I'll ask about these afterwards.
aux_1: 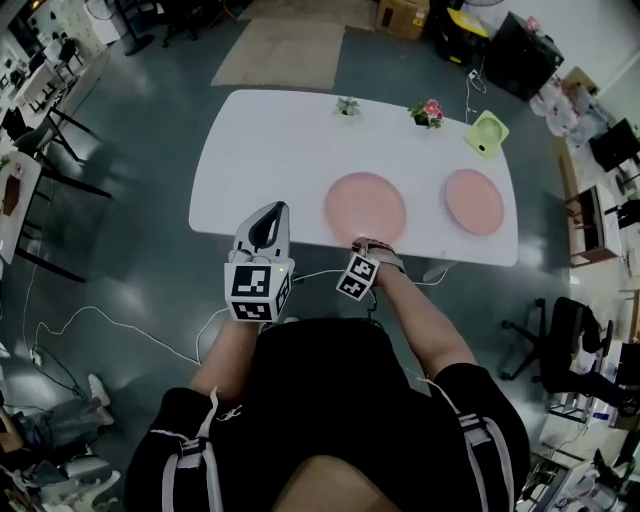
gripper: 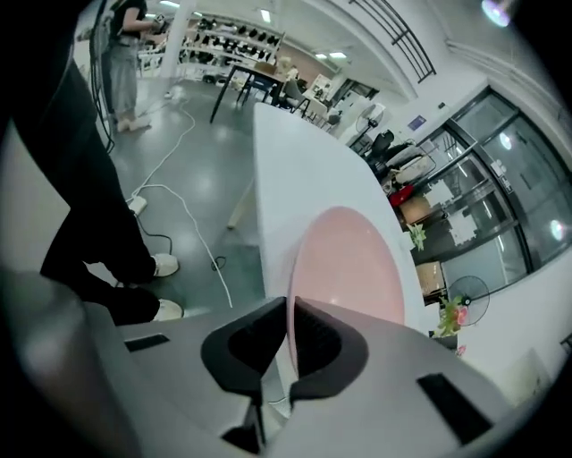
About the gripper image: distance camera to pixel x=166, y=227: 72.0 cm
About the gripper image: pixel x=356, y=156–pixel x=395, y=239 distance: 40.5 cm
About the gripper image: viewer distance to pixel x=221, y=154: 118.1 cm
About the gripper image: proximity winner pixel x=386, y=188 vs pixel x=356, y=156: pixel x=356, y=156
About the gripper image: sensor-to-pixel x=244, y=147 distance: 138.1 cm
